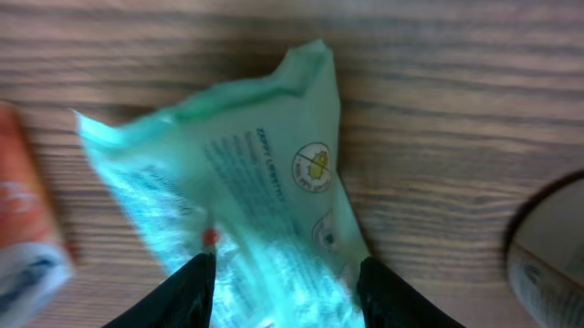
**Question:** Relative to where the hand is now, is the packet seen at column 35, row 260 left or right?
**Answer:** Left

